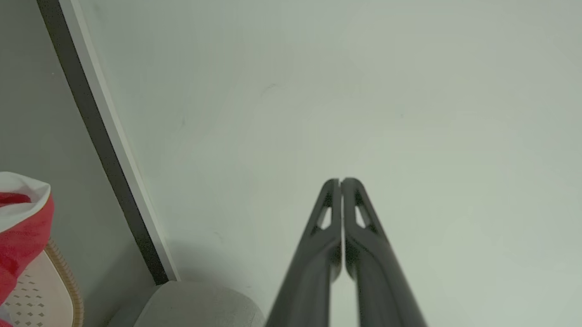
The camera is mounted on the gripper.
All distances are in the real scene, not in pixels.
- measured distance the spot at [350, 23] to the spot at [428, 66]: 15 cm
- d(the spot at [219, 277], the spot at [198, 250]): 11 cm
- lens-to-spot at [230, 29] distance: 52 cm
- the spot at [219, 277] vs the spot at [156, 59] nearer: the spot at [156, 59]
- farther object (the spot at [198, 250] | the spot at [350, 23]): the spot at [198, 250]
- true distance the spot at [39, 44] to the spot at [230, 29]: 32 cm
